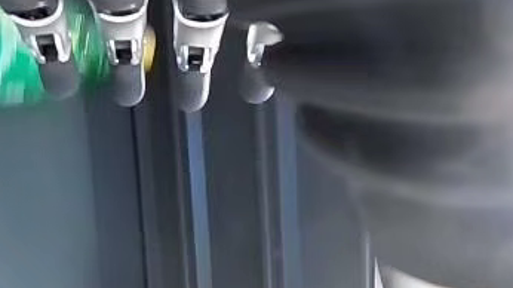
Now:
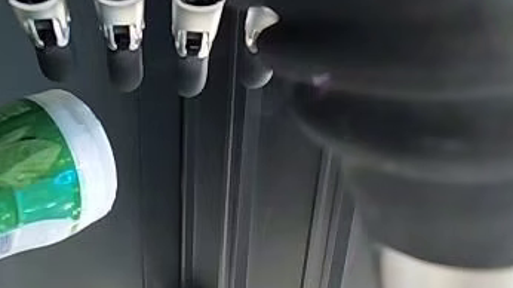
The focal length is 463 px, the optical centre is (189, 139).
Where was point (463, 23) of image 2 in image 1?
on the gripper
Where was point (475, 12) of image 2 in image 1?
on the gripper
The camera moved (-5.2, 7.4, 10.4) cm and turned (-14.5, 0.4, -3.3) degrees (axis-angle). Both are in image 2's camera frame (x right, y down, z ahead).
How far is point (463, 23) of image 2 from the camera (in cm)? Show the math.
Match in image 1: it moves with the camera, so can't triangulate
Estimated depth ≈ 5.4 cm
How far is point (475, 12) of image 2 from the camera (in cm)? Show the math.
Match in image 1: it moves with the camera, so can't triangulate
Estimated depth ≈ 5.3 cm
